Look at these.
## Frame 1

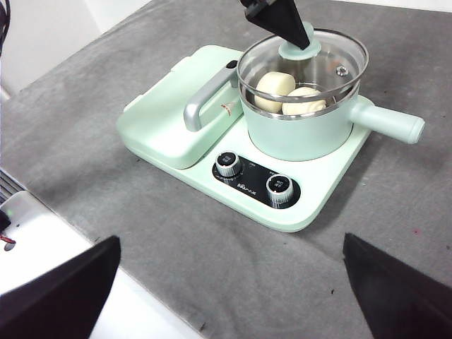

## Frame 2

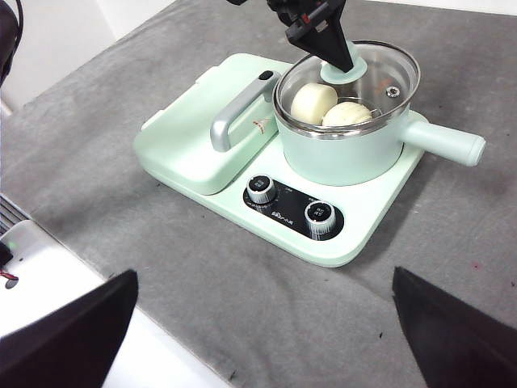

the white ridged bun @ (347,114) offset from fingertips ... Right 4 in, up 0 in, forward 13 in
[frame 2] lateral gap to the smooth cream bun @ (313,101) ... Right 2 in
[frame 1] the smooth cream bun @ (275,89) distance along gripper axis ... 13 in
